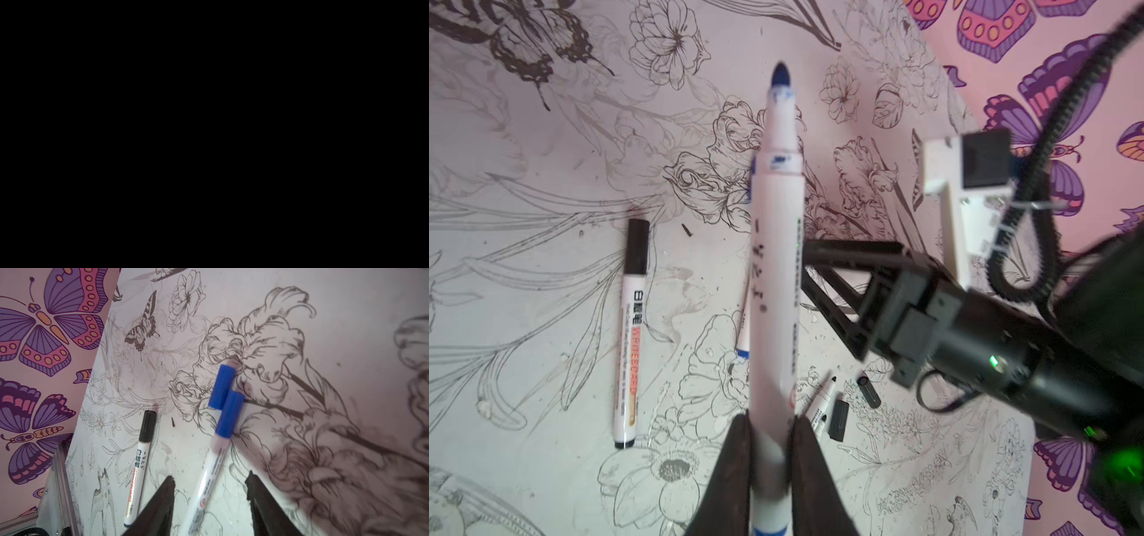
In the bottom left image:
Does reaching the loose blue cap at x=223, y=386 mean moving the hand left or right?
Right.

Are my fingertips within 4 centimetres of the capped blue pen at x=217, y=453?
Yep.

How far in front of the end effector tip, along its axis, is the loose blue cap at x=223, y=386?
About 2.0 inches.

